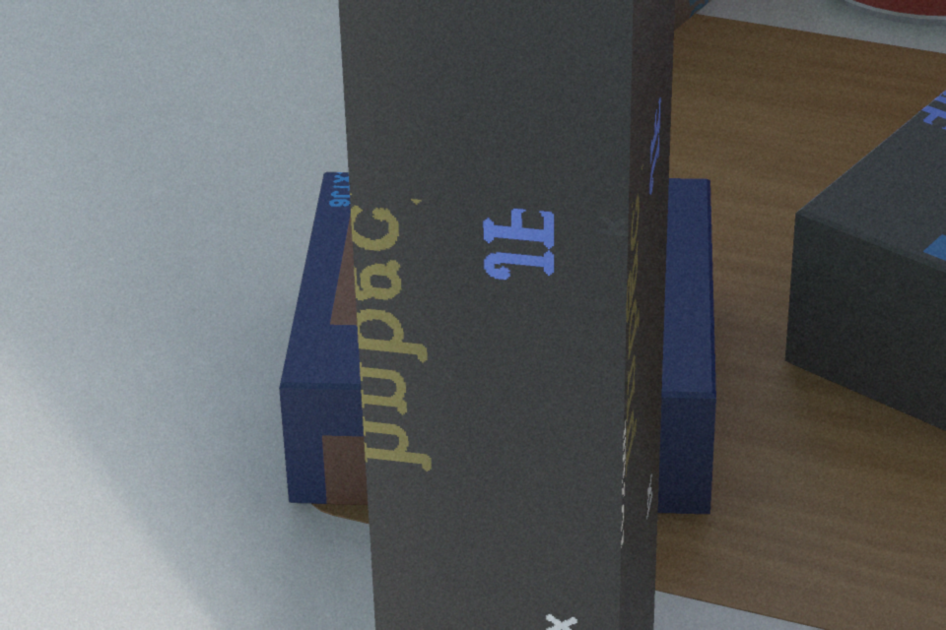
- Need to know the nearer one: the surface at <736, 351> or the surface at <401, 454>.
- The surface at <401, 454> is closer to the camera.
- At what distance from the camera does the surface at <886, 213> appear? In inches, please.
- Close to 18.4 inches.
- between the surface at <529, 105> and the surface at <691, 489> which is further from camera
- That would be the surface at <691, 489>.
